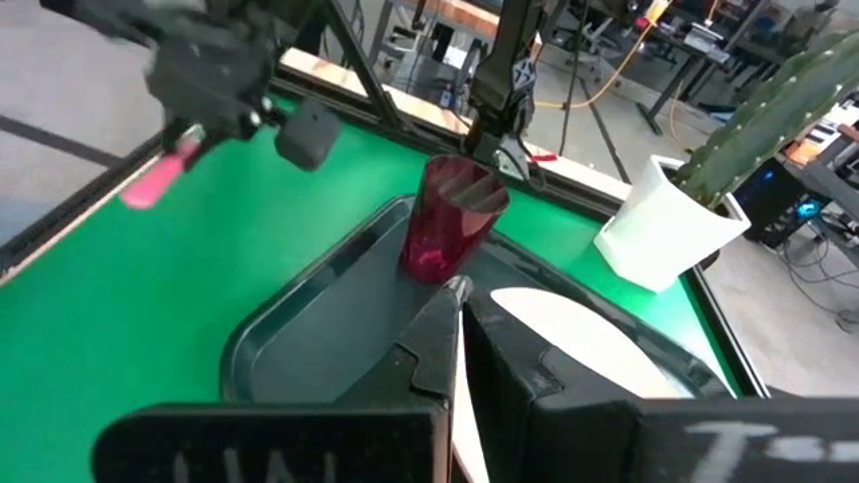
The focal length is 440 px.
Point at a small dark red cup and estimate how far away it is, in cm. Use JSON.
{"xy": [463, 209], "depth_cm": 38.2}
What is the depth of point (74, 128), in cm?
161.2
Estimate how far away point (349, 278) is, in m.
0.426
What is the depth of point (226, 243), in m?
0.412
